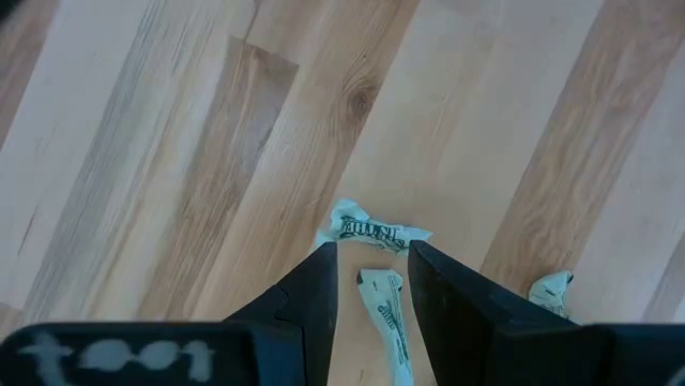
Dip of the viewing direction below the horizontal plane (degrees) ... 88°
